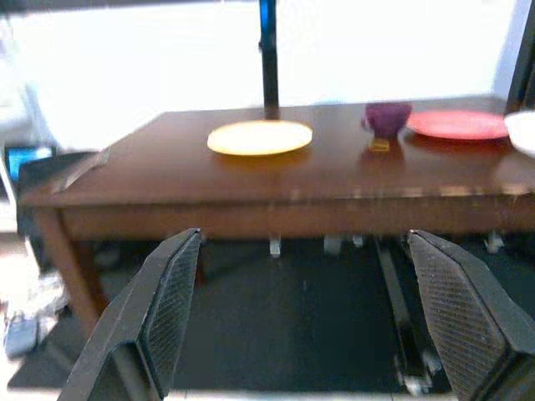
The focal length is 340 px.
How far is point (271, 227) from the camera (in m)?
0.499
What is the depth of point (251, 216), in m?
0.491
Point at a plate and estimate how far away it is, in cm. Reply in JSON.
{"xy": [231, 144], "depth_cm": 65.2}
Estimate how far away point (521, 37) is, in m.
1.208
